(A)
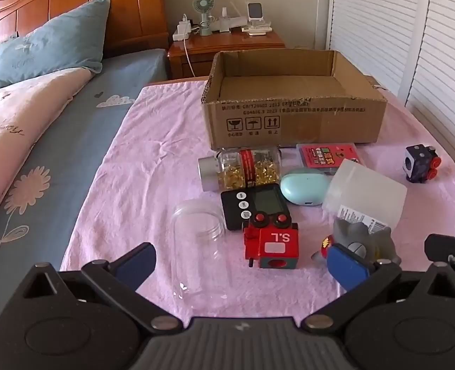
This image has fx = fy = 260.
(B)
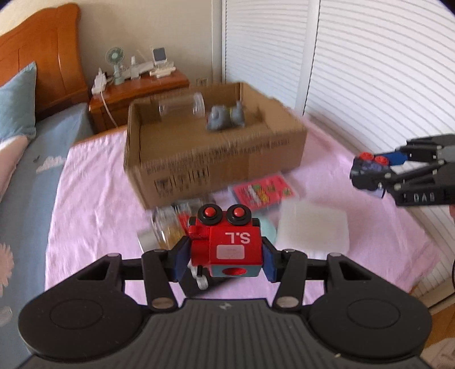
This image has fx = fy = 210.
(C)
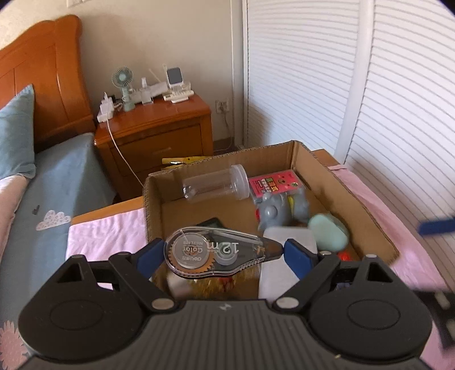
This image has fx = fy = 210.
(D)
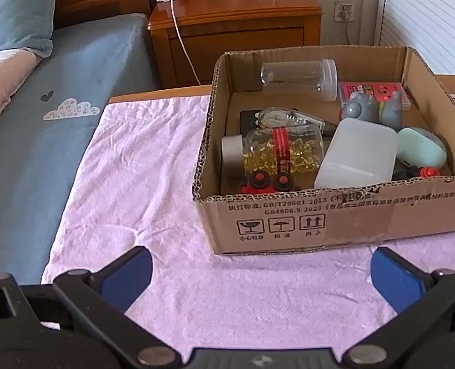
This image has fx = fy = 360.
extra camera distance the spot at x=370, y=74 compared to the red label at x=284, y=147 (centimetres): 12
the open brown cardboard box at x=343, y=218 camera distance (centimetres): 27
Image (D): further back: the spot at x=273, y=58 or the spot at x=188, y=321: spot at x=273, y=58
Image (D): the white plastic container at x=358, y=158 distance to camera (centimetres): 30
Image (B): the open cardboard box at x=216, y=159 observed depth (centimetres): 26
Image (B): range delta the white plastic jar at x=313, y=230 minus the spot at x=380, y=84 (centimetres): -17
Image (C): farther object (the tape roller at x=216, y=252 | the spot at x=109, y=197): spot at x=109, y=197
